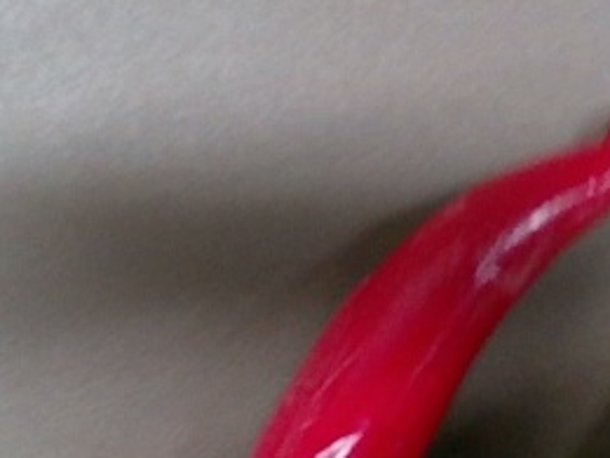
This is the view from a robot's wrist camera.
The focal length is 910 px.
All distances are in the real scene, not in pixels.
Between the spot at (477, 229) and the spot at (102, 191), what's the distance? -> 0.055 m.
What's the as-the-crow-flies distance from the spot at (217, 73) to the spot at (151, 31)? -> 0.011 m.
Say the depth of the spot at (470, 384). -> 0.147 m.
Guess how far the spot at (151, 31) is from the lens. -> 0.135 m.
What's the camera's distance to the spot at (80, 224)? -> 0.136 m.
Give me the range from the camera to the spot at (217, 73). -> 0.137 m.
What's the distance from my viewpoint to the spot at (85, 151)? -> 0.135 m.
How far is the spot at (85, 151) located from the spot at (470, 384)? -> 0.071 m.
